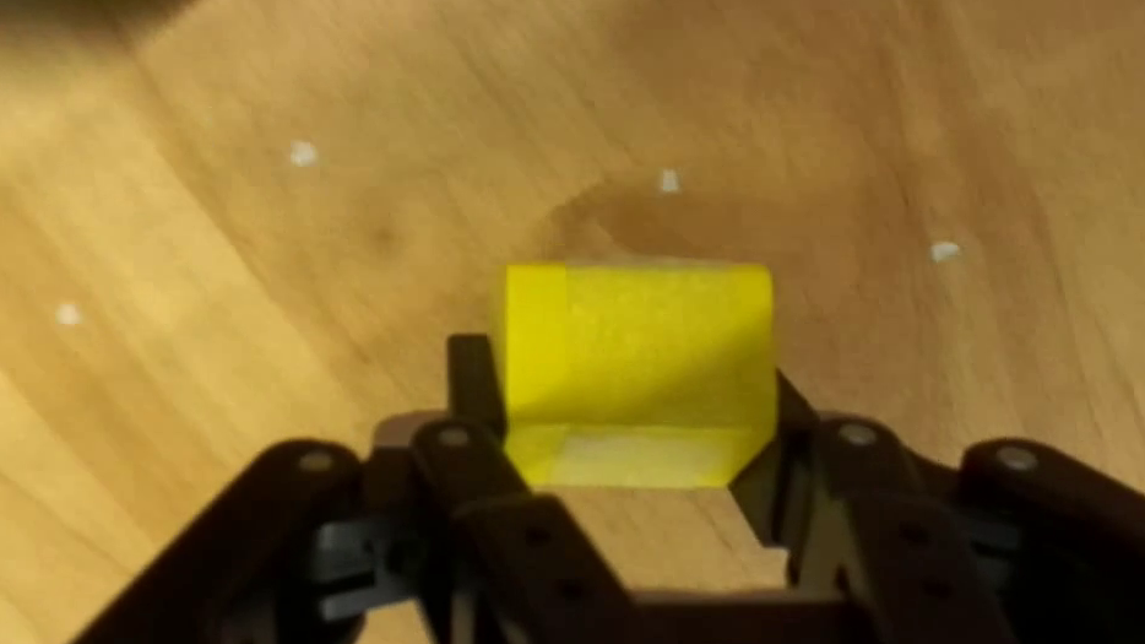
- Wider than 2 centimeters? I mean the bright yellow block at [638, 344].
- yes
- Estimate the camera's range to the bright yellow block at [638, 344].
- 14.0 centimeters from the camera.
